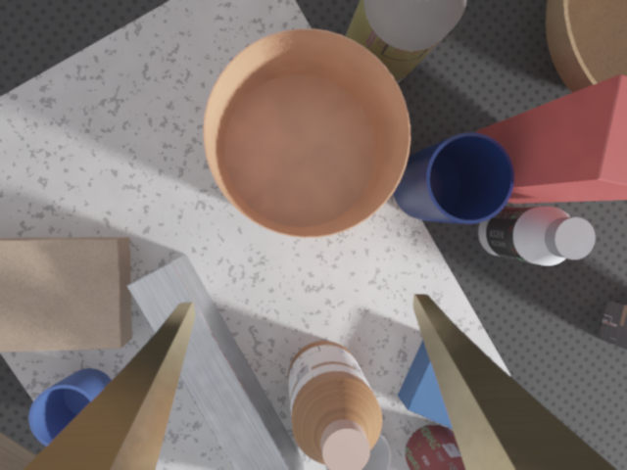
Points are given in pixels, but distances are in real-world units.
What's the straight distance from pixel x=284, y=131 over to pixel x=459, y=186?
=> 17 centimeters
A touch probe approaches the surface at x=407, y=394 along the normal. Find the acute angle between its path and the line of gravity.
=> 90°
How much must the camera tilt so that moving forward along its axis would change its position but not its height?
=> 84°
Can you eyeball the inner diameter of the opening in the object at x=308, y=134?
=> 14 centimeters
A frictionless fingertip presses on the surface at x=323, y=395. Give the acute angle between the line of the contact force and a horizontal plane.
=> 36°
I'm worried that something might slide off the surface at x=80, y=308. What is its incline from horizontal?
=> 0°
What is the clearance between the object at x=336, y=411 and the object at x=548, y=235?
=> 16 centimeters
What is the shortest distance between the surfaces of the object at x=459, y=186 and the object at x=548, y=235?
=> 3 centimeters
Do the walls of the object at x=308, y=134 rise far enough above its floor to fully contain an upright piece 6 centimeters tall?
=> yes
